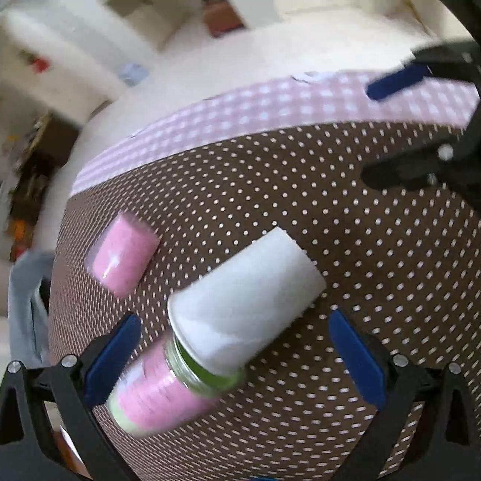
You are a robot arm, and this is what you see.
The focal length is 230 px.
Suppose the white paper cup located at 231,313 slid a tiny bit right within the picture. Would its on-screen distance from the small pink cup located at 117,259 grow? yes
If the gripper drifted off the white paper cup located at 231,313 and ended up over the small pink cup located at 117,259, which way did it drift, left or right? left
